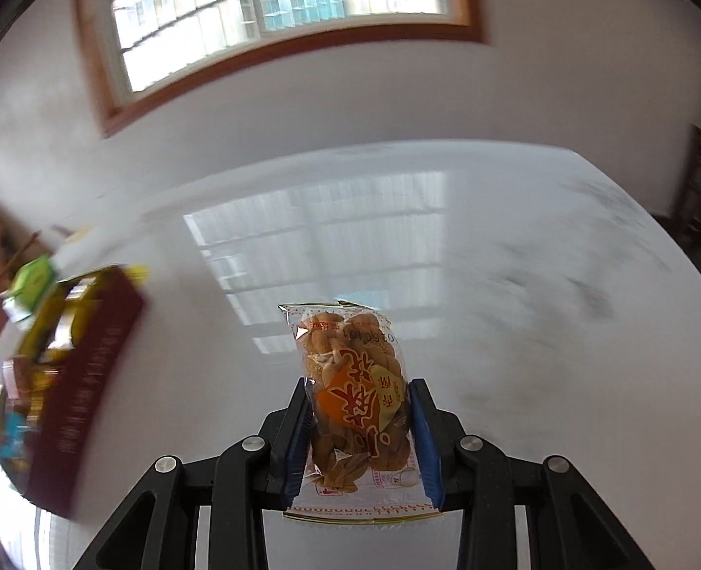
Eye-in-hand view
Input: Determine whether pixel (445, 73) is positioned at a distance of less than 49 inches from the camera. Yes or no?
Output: Yes.
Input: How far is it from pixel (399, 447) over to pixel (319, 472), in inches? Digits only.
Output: 1
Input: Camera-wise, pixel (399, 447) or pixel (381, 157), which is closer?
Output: pixel (399, 447)
